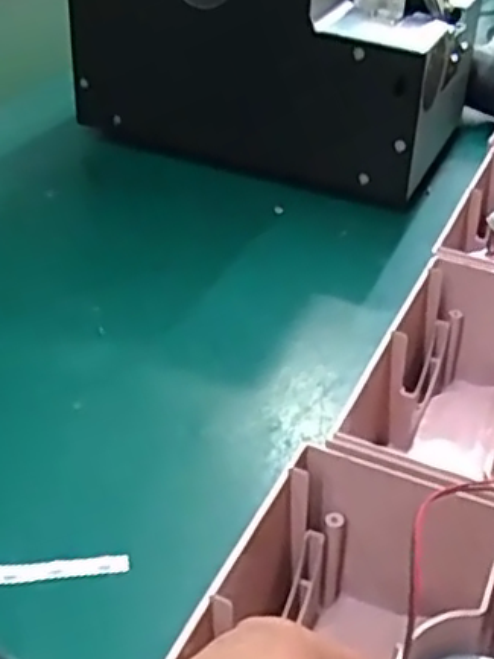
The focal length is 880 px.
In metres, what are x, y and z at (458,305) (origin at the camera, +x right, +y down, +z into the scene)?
(0.071, -0.008, 0.293)

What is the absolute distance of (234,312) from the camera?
1.146 ft

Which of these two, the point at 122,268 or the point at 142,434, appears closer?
the point at 142,434

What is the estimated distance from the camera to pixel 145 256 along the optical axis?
38.3 centimetres

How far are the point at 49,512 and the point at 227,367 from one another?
3.35 inches

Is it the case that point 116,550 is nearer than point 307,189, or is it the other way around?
point 116,550

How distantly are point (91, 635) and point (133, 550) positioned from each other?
2.6 cm

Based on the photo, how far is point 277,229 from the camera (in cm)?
40.2

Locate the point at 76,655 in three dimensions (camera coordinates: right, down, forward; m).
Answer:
(-0.041, 0.079, 0.229)

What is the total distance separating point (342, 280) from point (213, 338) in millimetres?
67

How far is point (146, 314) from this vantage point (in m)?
0.345

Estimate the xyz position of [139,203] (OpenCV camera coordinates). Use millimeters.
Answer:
(-50, -60, 415)

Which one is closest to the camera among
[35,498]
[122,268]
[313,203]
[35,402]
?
[35,498]

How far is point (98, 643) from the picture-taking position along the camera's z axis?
23.2 centimetres

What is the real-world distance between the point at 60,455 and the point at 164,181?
7.40 inches

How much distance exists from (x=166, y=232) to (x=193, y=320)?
0.068m

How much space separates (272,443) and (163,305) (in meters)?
0.089

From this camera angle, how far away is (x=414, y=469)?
0.212 m

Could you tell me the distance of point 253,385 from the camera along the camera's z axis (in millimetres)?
314

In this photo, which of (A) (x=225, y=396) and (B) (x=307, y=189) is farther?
(B) (x=307, y=189)

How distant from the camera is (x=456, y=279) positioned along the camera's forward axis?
0.290m

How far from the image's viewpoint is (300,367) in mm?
321

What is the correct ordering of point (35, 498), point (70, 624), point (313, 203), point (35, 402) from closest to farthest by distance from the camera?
1. point (70, 624)
2. point (35, 498)
3. point (35, 402)
4. point (313, 203)
